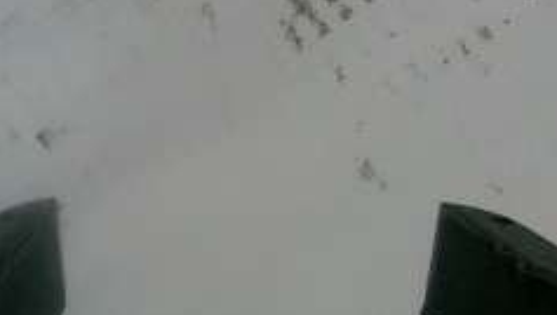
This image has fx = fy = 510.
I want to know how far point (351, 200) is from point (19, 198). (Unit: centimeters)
15.1
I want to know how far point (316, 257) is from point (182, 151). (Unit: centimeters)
7.9
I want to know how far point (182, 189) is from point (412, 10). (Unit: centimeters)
12.4
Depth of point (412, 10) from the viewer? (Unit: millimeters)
232
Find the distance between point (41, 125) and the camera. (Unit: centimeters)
21.3
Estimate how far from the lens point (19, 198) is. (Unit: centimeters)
21.5
